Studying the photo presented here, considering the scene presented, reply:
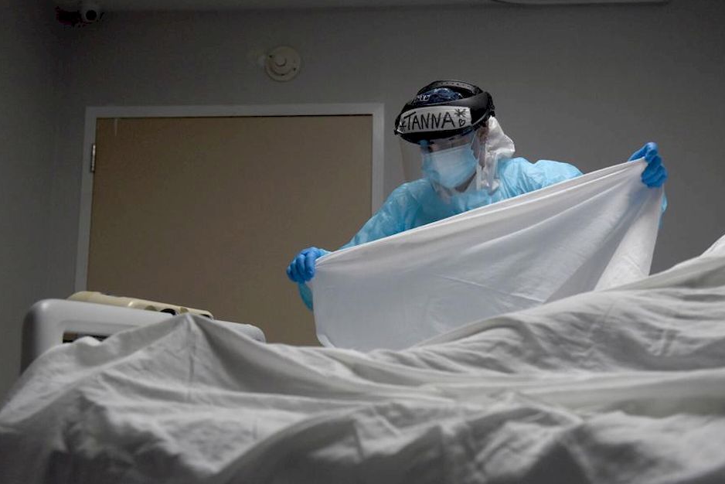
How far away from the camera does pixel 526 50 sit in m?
3.13

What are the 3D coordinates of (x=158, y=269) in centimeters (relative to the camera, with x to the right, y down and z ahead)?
(-78, 10, 314)

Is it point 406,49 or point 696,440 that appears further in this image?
point 406,49

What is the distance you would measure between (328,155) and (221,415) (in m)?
2.39

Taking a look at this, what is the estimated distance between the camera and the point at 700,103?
3043mm

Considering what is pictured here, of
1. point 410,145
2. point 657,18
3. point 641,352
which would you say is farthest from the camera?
point 657,18

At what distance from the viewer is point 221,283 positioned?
3.10m

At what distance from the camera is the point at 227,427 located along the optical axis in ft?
2.56

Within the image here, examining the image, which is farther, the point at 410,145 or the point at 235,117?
the point at 235,117

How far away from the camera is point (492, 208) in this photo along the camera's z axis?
1.88 metres

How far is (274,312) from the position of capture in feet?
10.0

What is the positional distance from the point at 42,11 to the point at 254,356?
9.12 feet

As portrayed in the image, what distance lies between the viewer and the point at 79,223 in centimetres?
322

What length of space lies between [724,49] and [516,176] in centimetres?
132

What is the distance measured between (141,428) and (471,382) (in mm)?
329

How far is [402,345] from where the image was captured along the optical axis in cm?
185

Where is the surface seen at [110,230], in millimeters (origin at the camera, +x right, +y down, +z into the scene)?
(-982, -47, 3193)

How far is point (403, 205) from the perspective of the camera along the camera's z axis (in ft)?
7.77

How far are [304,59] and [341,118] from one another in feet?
0.93

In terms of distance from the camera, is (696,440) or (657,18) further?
(657,18)

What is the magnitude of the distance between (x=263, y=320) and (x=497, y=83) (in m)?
1.26

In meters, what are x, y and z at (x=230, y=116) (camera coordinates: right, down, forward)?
(-0.51, -0.49, 3.20)

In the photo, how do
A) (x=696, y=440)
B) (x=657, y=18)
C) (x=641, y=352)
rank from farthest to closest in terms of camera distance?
1. (x=657, y=18)
2. (x=641, y=352)
3. (x=696, y=440)
